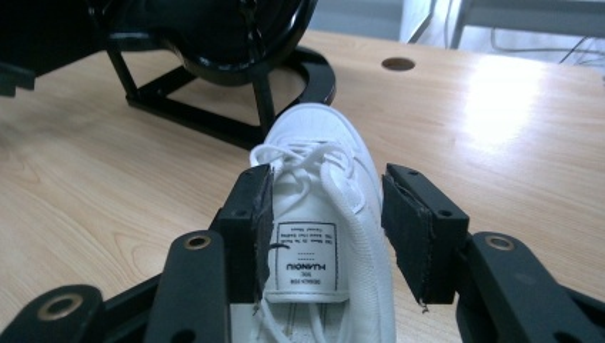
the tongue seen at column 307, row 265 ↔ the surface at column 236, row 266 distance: 58 millimeters
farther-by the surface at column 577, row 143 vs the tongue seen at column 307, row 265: 181 millimeters
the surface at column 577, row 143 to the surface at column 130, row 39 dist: 476 millimeters
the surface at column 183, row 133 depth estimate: 379 millimeters
